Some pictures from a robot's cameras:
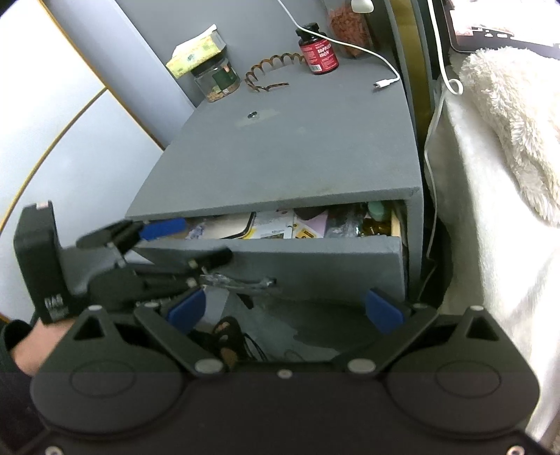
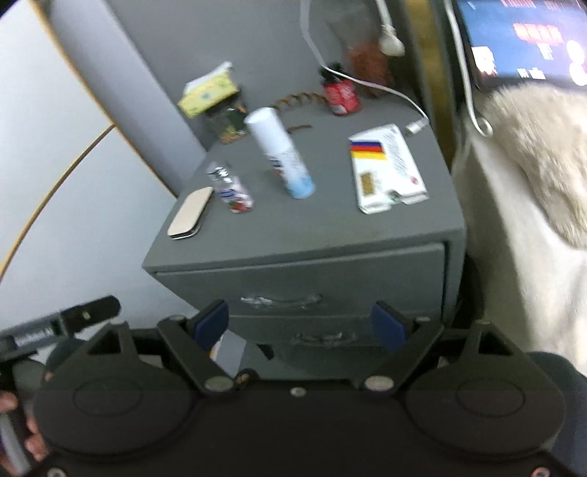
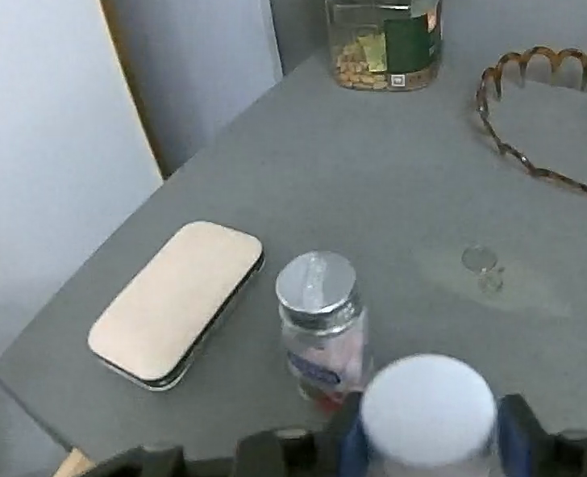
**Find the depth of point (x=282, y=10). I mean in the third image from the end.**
about 17.1 in

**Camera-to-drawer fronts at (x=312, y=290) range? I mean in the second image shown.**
about 15.1 in

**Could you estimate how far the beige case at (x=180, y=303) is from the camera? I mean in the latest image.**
about 12.7 in

